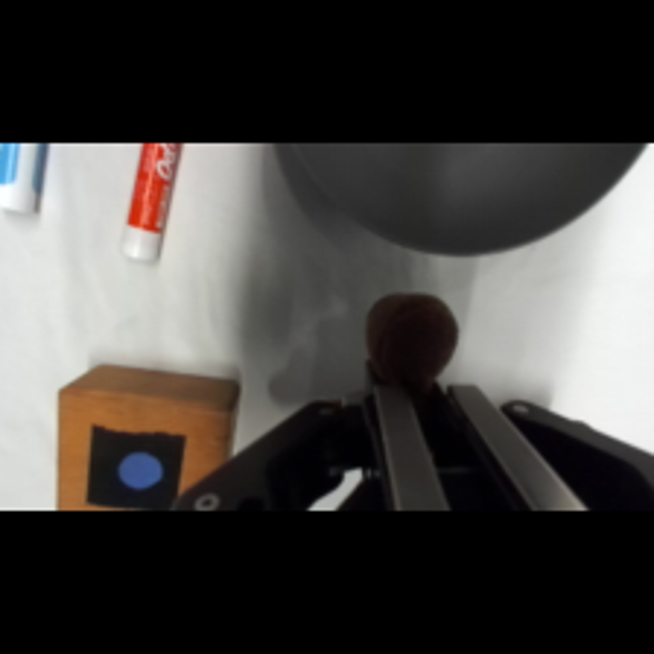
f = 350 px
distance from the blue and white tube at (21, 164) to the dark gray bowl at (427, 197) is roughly 8.3 in
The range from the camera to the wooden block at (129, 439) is 7.6 in.
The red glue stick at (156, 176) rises 0.6 in from the table.
